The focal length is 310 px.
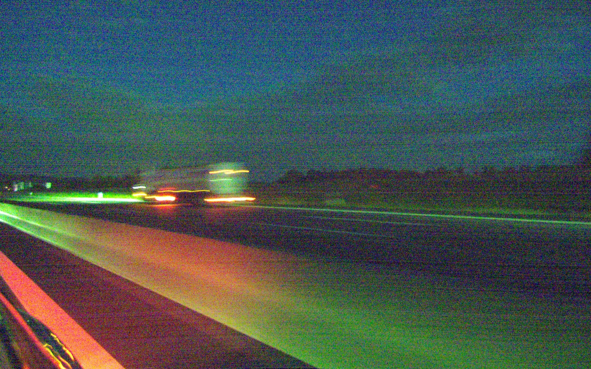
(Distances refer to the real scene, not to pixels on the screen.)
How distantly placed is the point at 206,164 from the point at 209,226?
1257 cm

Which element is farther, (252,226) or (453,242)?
(252,226)

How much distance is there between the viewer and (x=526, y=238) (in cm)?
878

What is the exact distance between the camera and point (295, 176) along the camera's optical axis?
40.2 meters

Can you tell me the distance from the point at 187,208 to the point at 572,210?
970 inches

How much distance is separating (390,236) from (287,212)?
986 centimetres

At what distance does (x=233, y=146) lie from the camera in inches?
864

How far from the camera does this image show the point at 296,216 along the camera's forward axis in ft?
52.8

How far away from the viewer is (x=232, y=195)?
873 inches

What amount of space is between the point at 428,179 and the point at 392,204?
868 centimetres

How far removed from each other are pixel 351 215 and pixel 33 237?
1282cm

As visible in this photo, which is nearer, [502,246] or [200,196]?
[502,246]

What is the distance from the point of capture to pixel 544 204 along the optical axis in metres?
18.9

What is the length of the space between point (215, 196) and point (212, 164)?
2.41 m

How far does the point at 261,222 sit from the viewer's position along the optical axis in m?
13.5

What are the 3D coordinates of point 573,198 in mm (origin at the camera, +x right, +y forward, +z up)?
(17010, 18480, -899)

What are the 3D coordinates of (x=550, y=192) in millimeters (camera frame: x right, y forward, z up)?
(16620, 19648, -597)

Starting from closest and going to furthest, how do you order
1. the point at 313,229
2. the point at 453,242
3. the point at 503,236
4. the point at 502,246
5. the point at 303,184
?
1. the point at 502,246
2. the point at 453,242
3. the point at 503,236
4. the point at 313,229
5. the point at 303,184

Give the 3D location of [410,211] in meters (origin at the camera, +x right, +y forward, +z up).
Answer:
(6.81, 17.49, -1.57)

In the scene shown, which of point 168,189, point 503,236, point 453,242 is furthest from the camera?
point 168,189

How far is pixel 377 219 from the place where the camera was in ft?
46.3

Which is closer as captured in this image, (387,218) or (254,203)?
(387,218)

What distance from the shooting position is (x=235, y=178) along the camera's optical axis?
72.1ft
